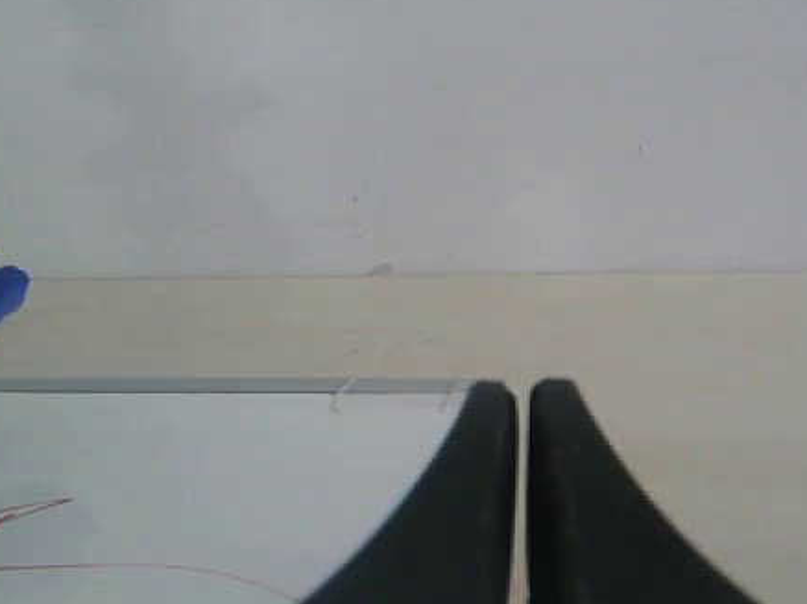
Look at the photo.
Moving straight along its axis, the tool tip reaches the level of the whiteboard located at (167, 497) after 11.3 in.
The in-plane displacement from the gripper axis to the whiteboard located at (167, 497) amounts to 7.2 in to the left and 9.2 in down.
